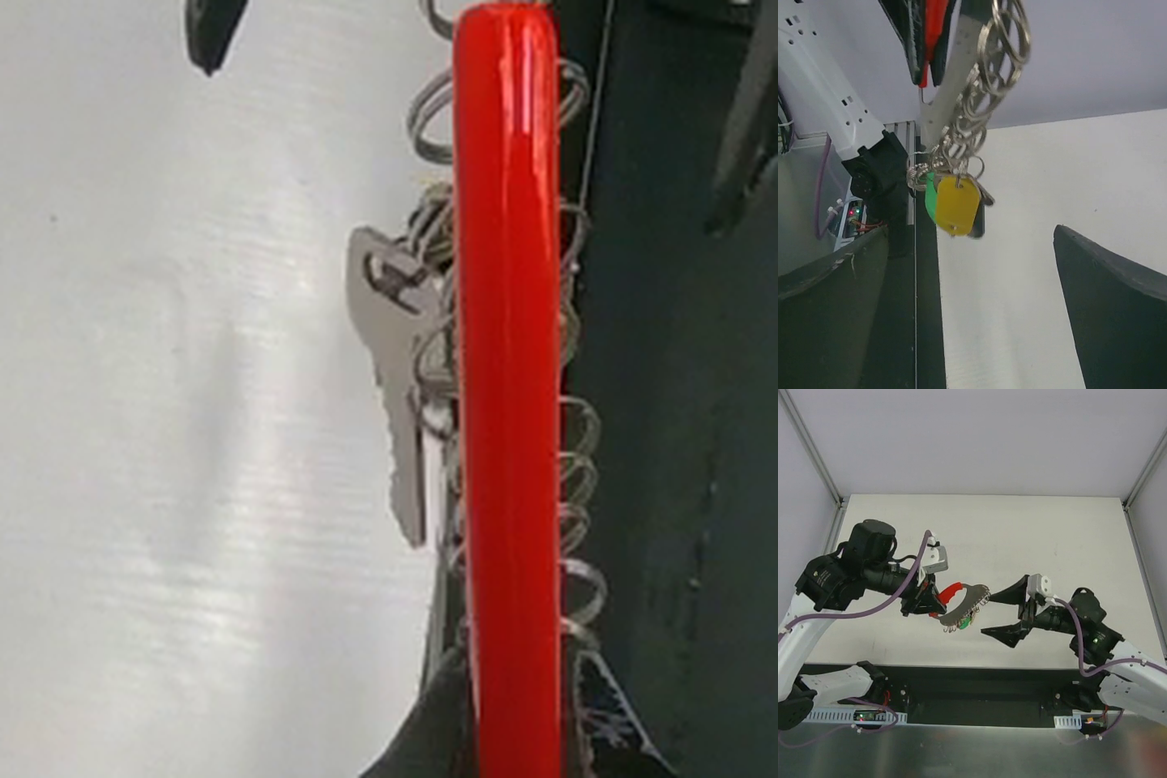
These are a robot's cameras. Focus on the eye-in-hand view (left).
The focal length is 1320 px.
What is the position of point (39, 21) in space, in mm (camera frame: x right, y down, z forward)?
(-123, -129, 500)

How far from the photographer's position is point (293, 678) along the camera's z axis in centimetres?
45.6

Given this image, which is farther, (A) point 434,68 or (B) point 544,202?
(A) point 434,68

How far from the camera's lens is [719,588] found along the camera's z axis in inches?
18.81

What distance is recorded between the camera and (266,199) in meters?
0.496

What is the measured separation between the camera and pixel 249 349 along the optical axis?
1.580 ft

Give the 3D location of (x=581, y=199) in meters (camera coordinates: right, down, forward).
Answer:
(0.075, -0.072, 0.513)

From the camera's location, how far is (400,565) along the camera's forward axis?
0.471 m

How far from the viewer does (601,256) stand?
19.92 inches

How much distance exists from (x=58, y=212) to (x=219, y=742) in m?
0.193

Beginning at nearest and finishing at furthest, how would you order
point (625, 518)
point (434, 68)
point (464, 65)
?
point (464, 65)
point (625, 518)
point (434, 68)

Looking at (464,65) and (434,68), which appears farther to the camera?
(434,68)

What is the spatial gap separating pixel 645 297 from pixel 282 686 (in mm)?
199

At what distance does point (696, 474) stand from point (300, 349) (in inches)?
6.04

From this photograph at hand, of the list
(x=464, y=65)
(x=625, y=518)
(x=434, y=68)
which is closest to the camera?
(x=464, y=65)

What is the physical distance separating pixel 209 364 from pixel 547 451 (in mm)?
395

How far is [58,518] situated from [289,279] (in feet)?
0.384

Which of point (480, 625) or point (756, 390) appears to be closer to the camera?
point (480, 625)

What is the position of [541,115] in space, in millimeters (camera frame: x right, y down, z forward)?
(10, -17, 84)

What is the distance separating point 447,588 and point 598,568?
56 millimetres

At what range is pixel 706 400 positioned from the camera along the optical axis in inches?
19.51

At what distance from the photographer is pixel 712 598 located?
476mm

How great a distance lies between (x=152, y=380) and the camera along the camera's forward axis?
474 mm
